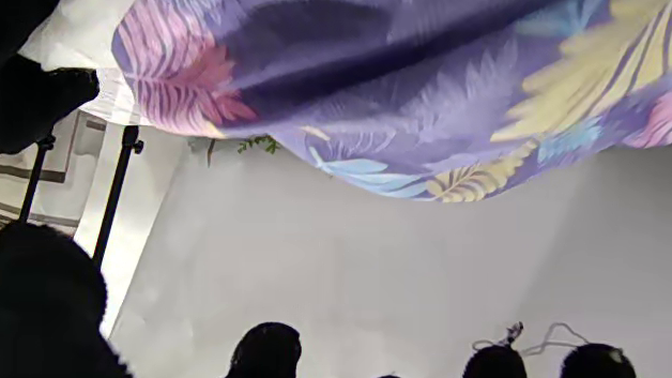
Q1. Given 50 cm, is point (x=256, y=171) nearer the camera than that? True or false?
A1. false

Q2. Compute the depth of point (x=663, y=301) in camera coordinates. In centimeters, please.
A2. Maybe 49.1 cm.

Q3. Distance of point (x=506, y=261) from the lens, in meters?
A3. Estimated at 0.573 m.

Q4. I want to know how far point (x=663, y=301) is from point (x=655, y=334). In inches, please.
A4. Roughly 1.1 in.

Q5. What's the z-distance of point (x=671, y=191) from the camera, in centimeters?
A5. Roughly 51.7 cm.

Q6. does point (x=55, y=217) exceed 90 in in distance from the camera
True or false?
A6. false

